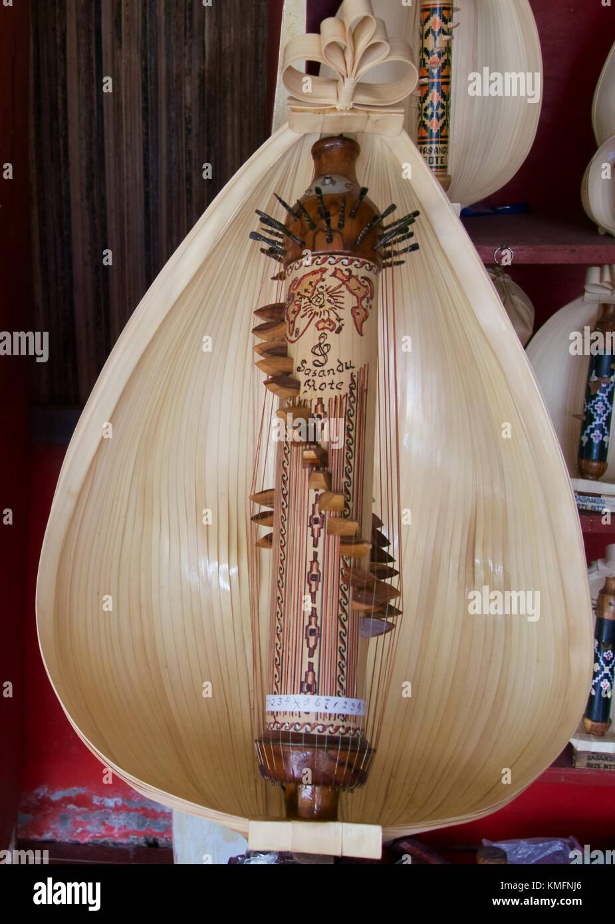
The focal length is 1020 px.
**Question:** What does the wooden base of instrument seen at (312, 770) measure across? I need it in centimeters.
**Answer:** 9.7 centimetres

**Question:** depth of the wooden base of instrument seen at (312, 770)
I need it in centimeters.
**Answer:** 90.9 centimetres

**Question:** real length of the white label strip seen at (314, 704)? I need it in centimeters.
**Answer:** 8.9 centimetres

